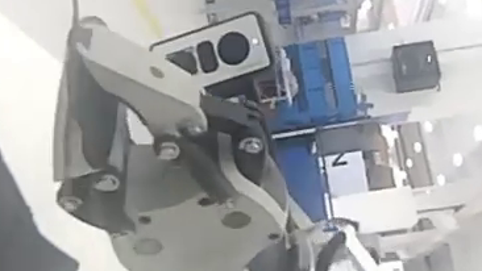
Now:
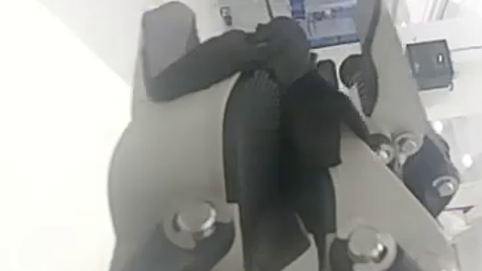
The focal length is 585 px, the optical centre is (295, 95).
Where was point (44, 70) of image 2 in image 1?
[26, 93]
